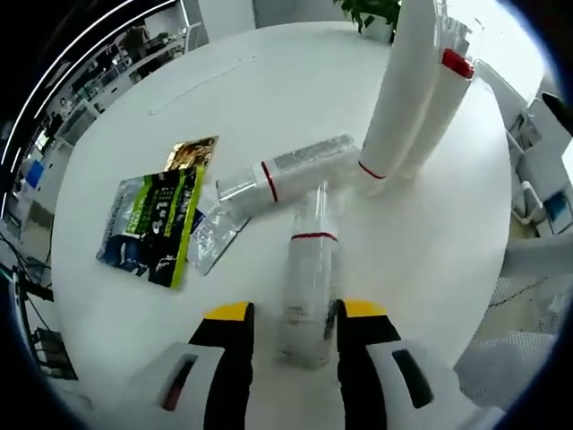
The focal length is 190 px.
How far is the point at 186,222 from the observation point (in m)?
0.15

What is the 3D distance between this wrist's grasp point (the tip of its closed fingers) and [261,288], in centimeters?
1.9

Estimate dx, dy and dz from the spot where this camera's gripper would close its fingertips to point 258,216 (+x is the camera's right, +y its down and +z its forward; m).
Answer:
(-0.024, -0.049, 0.031)

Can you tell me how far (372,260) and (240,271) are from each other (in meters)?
0.10

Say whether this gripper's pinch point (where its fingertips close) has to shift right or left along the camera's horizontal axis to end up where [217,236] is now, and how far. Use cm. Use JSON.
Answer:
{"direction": "left", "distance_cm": 5.8}

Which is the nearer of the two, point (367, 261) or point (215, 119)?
point (367, 261)

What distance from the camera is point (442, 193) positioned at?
15.3 centimetres

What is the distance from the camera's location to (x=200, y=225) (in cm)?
15.2

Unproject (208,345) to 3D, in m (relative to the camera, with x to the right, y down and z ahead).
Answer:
(-0.035, 0.055, 0.061)

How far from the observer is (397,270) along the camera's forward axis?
0.13 m

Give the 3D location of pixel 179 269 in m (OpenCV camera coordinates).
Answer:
(-0.095, 0.046, 0.137)

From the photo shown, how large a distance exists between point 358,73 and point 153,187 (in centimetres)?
38.3

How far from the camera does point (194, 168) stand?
0.578ft

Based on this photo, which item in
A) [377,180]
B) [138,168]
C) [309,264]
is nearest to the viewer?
[309,264]

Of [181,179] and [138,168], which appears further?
[138,168]

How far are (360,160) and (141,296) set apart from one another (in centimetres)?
22.7

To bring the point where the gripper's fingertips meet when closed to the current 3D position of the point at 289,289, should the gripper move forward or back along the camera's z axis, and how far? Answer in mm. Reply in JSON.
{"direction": "back", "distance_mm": 20}

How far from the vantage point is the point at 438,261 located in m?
0.12

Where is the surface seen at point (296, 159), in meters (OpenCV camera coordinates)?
(0.005, -0.043, 0.141)

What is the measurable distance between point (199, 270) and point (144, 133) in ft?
0.92

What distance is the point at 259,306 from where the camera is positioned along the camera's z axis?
4.89 inches

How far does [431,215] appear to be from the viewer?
144 mm

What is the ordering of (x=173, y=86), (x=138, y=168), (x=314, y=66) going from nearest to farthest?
(x=138, y=168), (x=314, y=66), (x=173, y=86)

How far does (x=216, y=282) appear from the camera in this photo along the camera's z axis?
13.3 centimetres

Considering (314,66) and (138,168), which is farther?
(314,66)

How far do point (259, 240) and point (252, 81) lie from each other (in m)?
0.28

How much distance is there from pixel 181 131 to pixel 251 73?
0.597 feet
